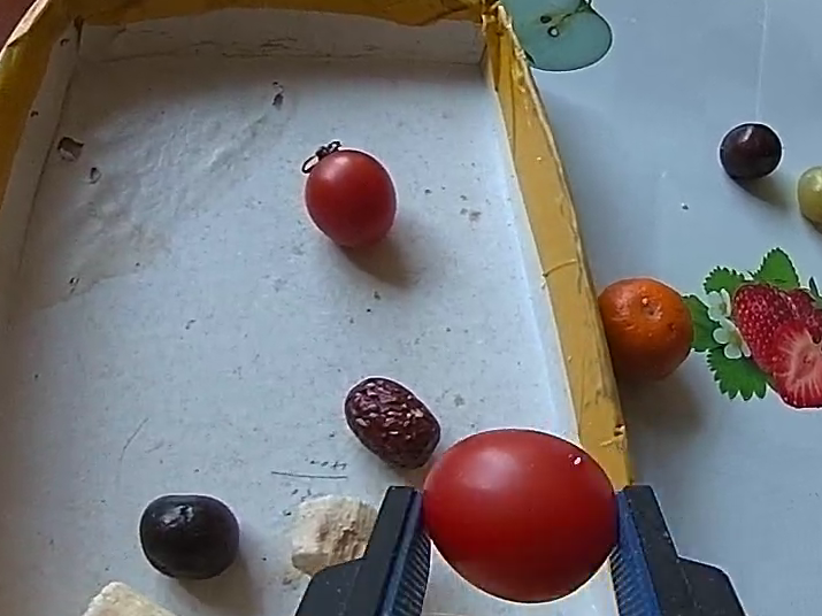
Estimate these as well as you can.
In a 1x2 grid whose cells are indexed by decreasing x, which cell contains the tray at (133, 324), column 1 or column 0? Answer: Column 1.
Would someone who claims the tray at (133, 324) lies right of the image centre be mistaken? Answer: Yes.
